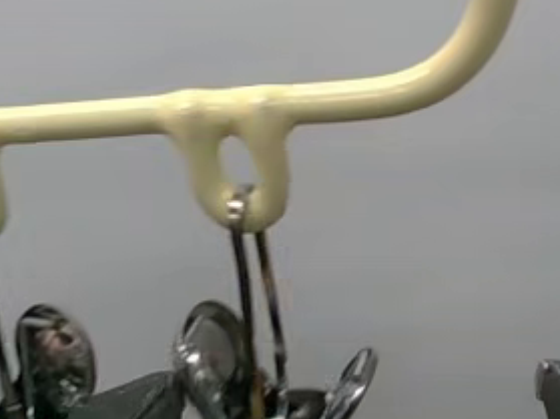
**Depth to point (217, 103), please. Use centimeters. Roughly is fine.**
roughly 14 cm

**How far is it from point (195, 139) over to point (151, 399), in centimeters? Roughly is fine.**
roughly 6 cm

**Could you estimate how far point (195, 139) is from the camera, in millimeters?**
roughly 143 mm

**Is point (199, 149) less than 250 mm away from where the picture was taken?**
yes

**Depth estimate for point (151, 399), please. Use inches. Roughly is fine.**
roughly 4 in

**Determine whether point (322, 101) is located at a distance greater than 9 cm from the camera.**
yes

